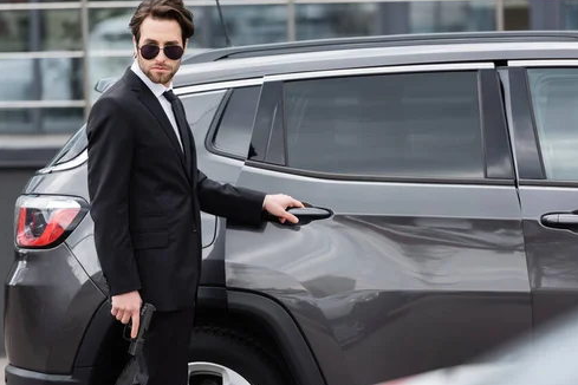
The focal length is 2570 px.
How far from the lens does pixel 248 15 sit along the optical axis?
637 inches

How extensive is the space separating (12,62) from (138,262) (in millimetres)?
7248

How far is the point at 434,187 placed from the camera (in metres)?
8.74

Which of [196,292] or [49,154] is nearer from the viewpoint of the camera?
[196,292]

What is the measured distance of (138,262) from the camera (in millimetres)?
8038

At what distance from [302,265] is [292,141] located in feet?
1.64

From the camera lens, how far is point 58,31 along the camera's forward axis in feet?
49.7

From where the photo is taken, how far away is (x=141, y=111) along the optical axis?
7.99 meters

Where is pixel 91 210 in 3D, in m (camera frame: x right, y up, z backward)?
(-0.61, -0.06, -7.95)

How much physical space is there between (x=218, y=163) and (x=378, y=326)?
2.87 ft

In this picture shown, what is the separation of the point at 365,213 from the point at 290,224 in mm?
260

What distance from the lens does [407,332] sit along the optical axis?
857 centimetres

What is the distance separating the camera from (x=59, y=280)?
29.1 feet

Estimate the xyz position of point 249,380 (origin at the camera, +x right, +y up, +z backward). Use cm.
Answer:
(-13, -64, -877)

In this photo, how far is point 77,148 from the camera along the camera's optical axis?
916 centimetres

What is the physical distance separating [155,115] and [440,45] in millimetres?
1449

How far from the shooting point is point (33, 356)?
8966 millimetres

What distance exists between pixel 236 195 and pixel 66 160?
86 cm

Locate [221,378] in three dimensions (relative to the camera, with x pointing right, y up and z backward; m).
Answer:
(-0.23, -0.65, -8.94)

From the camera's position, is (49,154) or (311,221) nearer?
(311,221)
